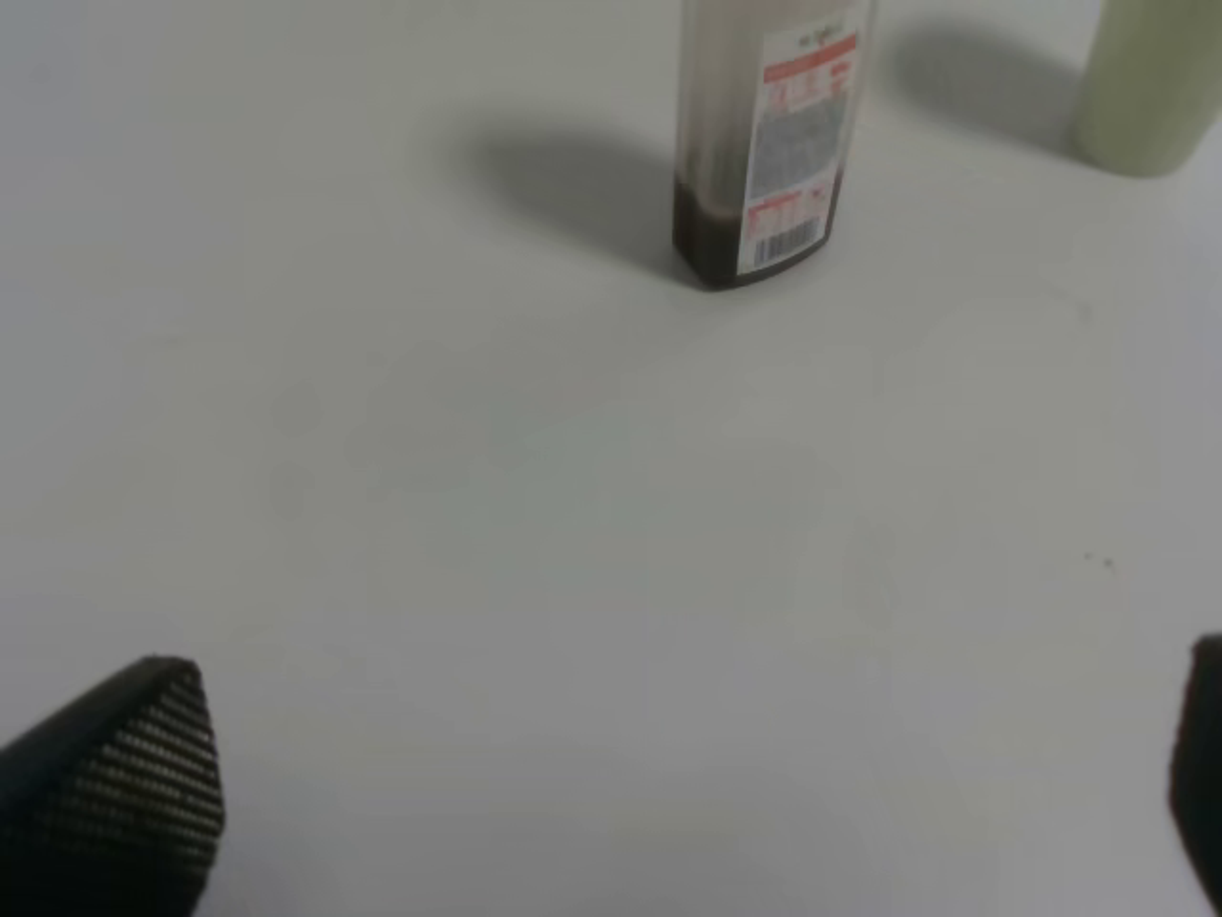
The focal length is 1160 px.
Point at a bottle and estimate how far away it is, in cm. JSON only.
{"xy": [760, 153], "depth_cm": 39.5}
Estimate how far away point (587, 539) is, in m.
0.385
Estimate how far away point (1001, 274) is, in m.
0.465
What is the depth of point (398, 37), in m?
0.566
